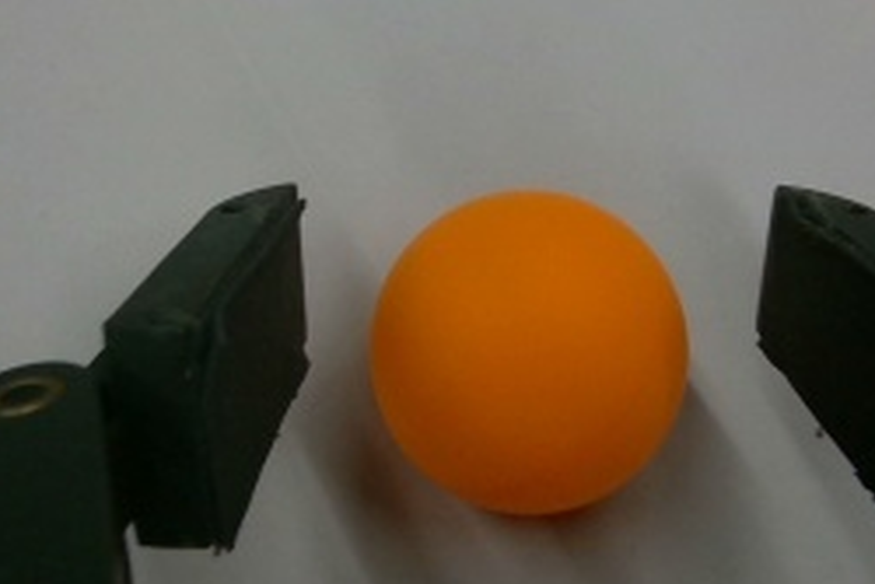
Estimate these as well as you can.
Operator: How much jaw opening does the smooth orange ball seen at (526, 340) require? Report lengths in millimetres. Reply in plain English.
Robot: I'd say 38 mm.
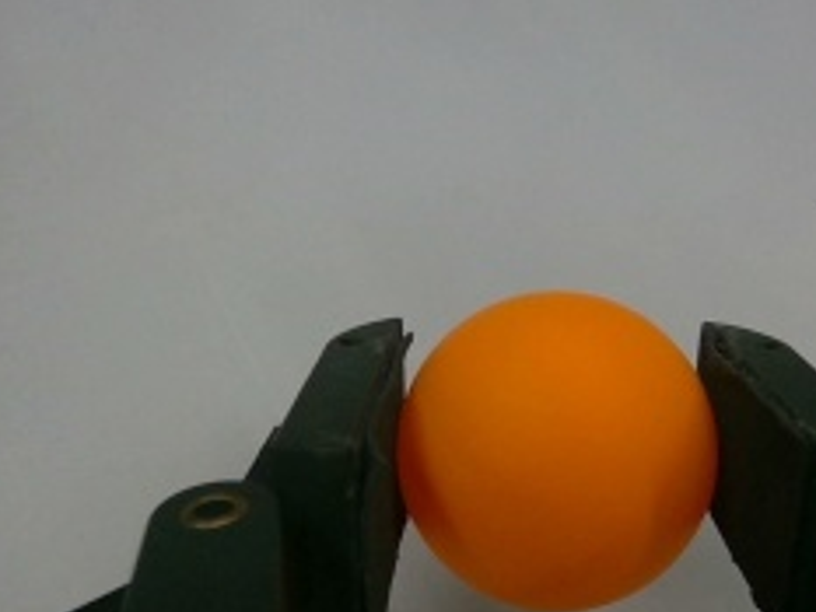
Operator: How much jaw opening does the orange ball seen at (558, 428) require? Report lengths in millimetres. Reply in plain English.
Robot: I'd say 36 mm.
